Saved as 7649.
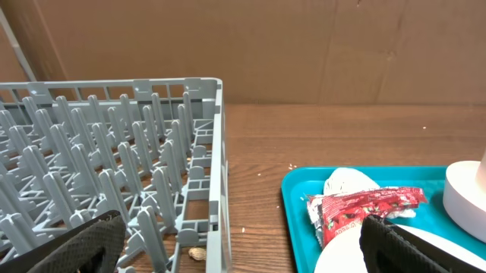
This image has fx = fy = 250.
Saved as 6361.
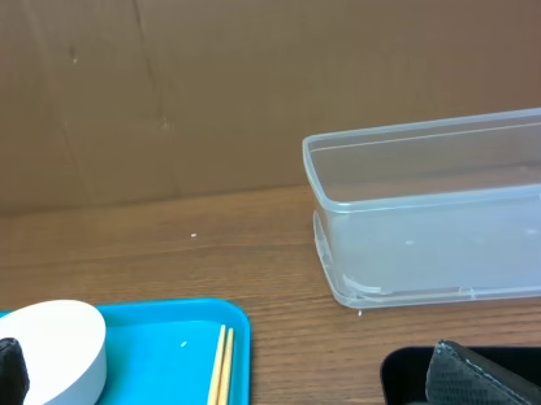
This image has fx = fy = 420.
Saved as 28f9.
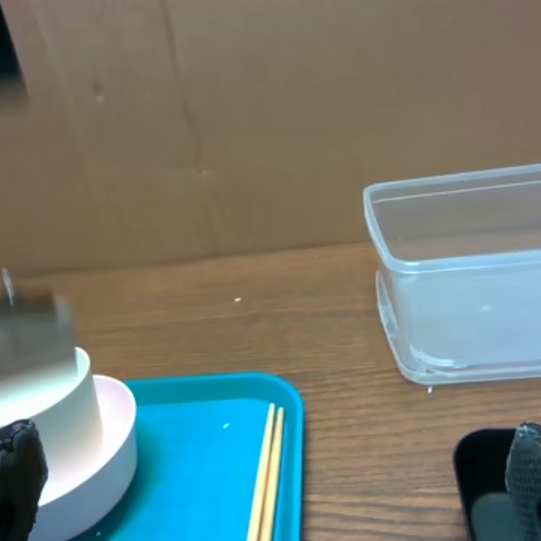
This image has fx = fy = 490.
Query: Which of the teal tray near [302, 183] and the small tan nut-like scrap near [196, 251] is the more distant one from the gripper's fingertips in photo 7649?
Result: teal tray
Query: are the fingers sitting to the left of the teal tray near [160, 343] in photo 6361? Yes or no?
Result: no
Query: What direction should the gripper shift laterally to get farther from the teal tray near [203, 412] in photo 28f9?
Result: right
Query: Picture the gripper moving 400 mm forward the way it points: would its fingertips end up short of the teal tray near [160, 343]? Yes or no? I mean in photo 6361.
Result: no
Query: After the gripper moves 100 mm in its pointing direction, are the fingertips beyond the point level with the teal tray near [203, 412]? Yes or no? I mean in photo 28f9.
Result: no
